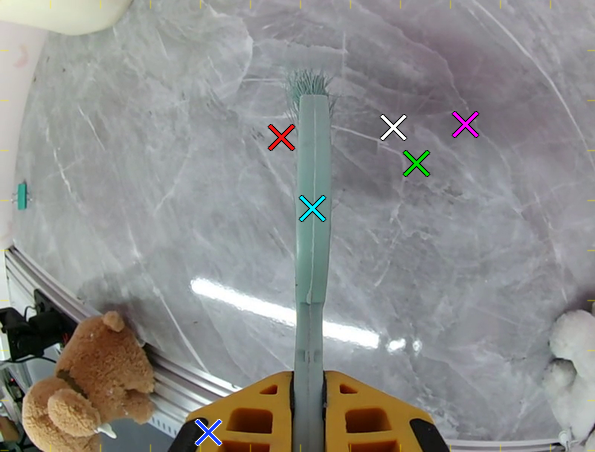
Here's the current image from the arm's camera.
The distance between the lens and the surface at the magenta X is 9.5 in.
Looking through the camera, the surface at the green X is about 10.1 in away.
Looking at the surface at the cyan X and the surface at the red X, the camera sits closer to the surface at the cyan X.
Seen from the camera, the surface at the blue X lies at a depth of 2.2 in.
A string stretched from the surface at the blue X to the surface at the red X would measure 10.2 in.
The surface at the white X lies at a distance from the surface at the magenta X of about 2.7 in.
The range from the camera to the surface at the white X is 10.1 in.
